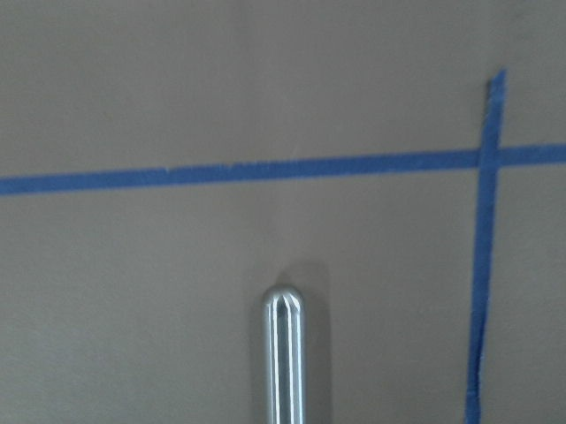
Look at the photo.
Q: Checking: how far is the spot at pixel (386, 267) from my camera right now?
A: 8.9 inches.
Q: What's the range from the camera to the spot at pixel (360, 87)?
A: 8.0 inches.
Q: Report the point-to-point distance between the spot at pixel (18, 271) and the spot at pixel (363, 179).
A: 8.1 inches.
